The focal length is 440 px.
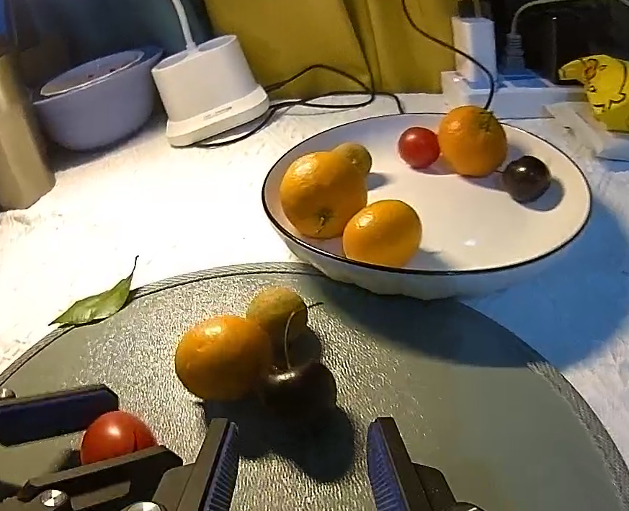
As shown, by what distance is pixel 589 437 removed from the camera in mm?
128

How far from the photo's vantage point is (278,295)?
0.18 metres

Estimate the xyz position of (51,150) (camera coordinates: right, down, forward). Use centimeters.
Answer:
(-29.5, -12.9, 43.3)

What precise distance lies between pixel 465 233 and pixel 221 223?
0.481ft

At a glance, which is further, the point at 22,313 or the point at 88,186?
the point at 88,186

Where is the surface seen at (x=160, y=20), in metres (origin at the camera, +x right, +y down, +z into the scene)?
(-0.153, -0.246, 0.391)

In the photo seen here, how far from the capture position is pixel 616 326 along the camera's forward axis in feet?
0.54

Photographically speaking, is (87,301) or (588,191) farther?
(87,301)

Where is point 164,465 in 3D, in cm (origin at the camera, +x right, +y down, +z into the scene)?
(-5.0, 6.8, 12.9)

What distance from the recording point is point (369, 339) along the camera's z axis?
0.18 meters

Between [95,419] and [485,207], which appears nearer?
[95,419]

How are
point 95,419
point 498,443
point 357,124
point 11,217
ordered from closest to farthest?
point 498,443 < point 95,419 < point 357,124 < point 11,217

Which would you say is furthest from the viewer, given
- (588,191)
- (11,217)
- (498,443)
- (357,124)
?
(11,217)

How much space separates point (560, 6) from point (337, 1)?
201mm

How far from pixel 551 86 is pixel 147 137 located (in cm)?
39.5

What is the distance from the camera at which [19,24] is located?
1.350ft

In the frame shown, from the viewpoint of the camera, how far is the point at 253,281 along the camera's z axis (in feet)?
0.74

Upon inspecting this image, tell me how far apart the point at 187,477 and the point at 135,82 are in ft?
1.34

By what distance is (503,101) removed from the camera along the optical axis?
1.115ft

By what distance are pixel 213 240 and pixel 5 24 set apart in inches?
17.29

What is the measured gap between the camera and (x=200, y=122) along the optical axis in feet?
1.30

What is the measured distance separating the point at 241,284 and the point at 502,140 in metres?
0.17

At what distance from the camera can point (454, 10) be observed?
13.74 inches
